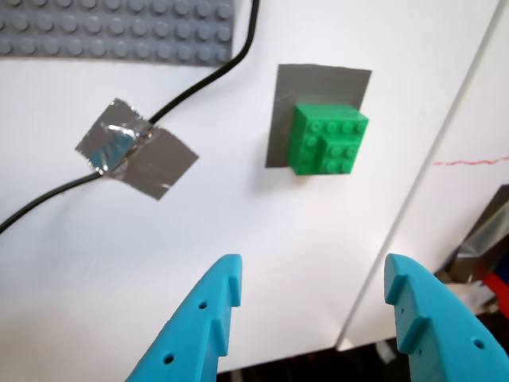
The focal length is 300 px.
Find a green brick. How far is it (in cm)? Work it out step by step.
Location: (328, 131)
Edge pixels: (290, 139), (361, 140)
Span in the image = √((361 - 290)² + (140 - 139)²) = 71 px
Real span ≈ 3.3 cm
Depth = focal length × real span / span in the image = 300 × 3.3 / 71 = 13.9 cm
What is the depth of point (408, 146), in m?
0.172
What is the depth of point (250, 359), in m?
0.300
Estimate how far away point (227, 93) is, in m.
0.131
